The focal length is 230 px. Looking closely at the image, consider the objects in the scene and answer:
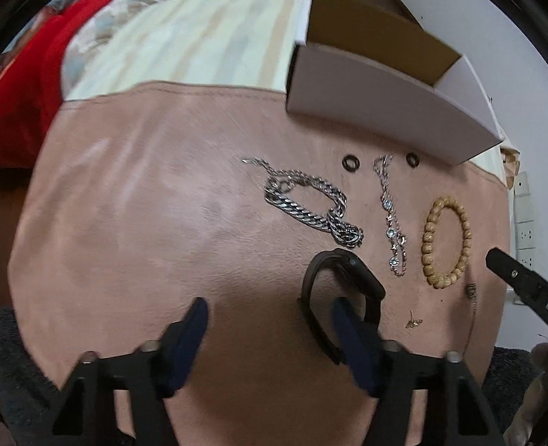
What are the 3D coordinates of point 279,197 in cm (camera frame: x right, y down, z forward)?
(0.4, -1.7, 15.2)

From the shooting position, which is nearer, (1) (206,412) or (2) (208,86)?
(1) (206,412)

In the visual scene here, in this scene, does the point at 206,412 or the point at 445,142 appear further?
the point at 445,142

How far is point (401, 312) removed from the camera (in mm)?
146

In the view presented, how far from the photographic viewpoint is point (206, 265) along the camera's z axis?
0.463 ft

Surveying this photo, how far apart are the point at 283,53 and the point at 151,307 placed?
0.248 metres

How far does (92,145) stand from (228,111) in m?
0.127

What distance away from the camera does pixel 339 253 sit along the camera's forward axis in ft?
0.446

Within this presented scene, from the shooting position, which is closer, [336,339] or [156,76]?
[336,339]

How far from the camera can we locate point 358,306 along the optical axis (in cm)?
14.4

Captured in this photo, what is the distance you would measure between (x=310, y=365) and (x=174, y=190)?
155 mm

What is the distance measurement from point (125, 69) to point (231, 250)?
0.757 ft

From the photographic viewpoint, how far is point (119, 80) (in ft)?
0.533

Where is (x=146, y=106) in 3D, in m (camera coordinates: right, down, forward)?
(-0.110, -0.104, 0.158)

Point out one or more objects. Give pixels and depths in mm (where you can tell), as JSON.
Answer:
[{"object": "pink mat", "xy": [138, 211], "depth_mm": 143}, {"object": "thin silver bracelet", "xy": [393, 214]}, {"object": "black smartwatch", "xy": [342, 293]}, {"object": "wooden bead bracelet", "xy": [445, 244]}, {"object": "small gold earring", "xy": [413, 321], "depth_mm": 145}, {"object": "thick silver chain", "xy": [305, 203]}]

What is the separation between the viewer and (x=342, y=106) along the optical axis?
0.149 meters

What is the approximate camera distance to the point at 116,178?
0.145 meters

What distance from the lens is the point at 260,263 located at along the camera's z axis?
14.4 centimetres
